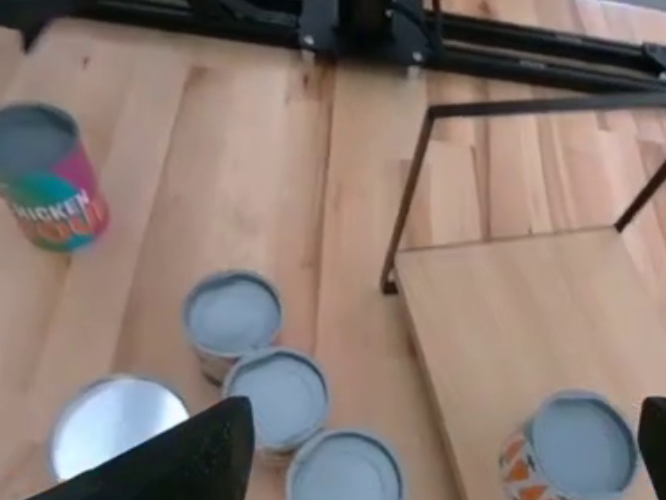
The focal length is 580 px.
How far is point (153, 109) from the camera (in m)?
0.513
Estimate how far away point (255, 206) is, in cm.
48.1
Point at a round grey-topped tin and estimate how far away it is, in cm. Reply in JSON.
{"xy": [124, 410], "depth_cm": 28.8}
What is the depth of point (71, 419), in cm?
28.1
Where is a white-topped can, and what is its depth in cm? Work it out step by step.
Pixel: (234, 309)
Opposite edges: (193, 344), (273, 286)
Size in the image = sqrt((273 - 193)^2 + (344 - 286)^2) = 99 px
Actual size ≈ 6.4 cm
Distance from the camera = focal length * actual size / size in the image = 580 * 6.4 / 99 = 37.5 cm
